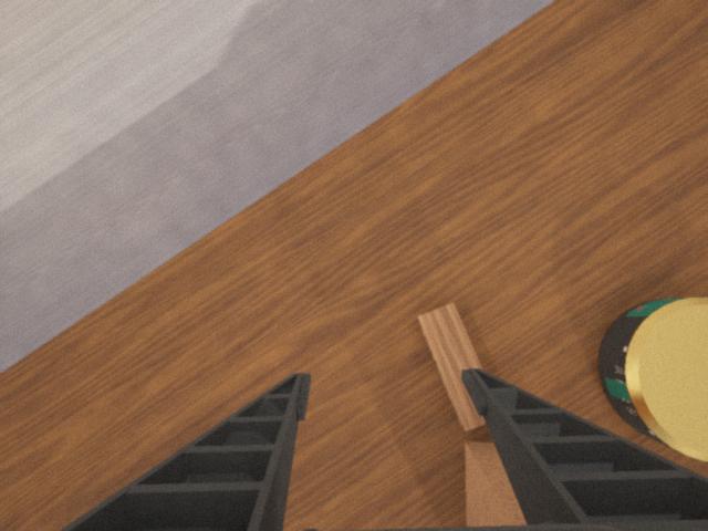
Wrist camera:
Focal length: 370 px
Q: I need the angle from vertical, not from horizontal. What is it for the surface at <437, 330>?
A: 90 degrees
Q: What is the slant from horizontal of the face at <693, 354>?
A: 0 degrees
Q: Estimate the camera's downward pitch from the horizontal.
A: 80 degrees
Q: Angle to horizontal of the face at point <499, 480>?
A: 90 degrees
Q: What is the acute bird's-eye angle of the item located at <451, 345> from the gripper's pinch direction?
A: 70 degrees
